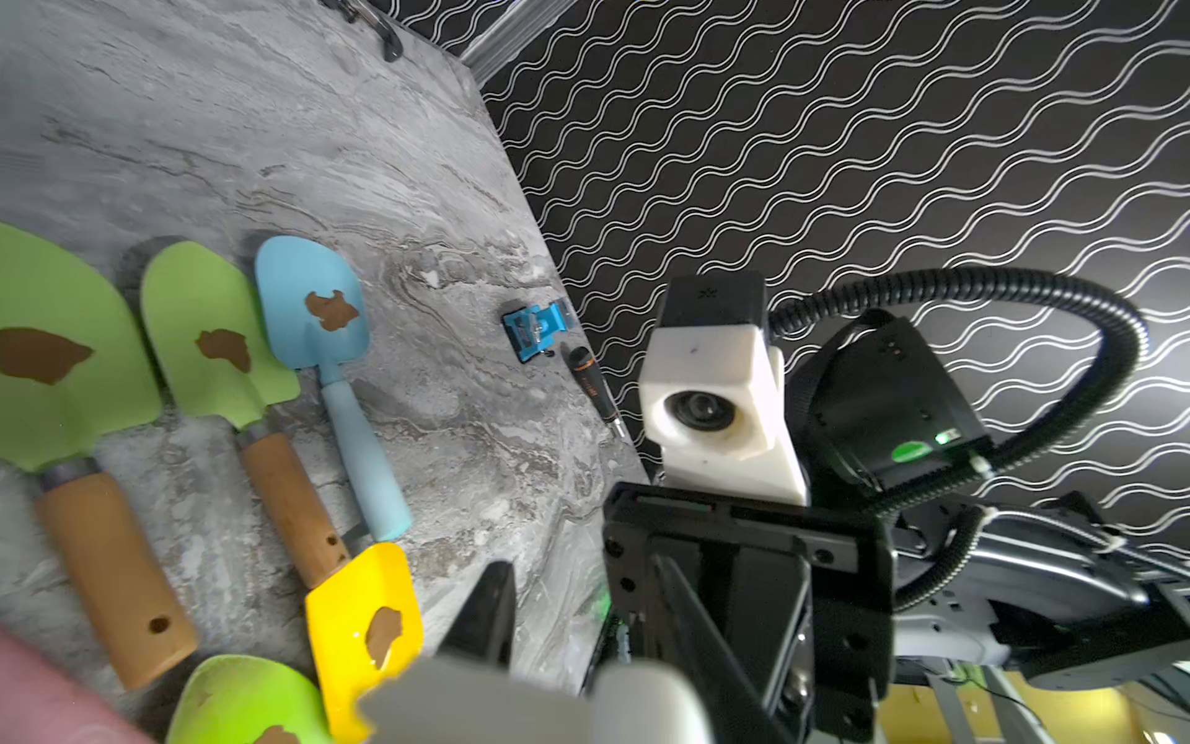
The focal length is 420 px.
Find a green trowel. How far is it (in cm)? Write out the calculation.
Pixel: (200, 305)
Edge pixels: (168, 248), (327, 577)
Size in pixels = sqrt((327 - 168)^2 + (577 - 248)^2) = 365 px
Actual size: about 18.7 cm
Distance = focal length * actual size / size in pixels = 420 * 18.7 / 365 = 21.5 cm
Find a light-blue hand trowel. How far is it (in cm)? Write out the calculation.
Pixel: (312, 296)
Edge pixels: (298, 237), (355, 496)
Size in pixels = sqrt((355 - 298)^2 + (496 - 237)^2) = 265 px
Actual size: about 17.0 cm
Distance = focal length * actual size / size in pixels = 420 * 17.0 / 265 = 26.9 cm
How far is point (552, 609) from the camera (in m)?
0.41
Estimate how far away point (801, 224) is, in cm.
58.8
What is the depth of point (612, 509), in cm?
16.2
